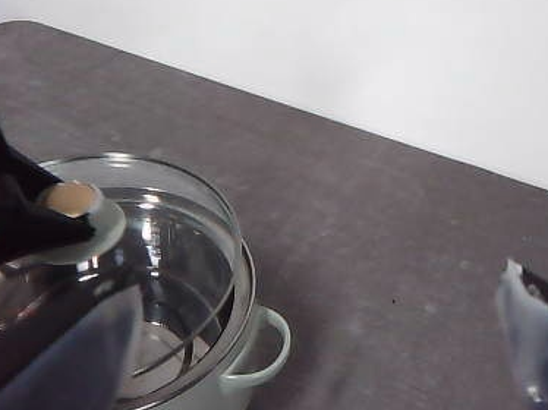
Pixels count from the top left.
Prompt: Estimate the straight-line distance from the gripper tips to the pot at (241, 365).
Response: approx. 388mm

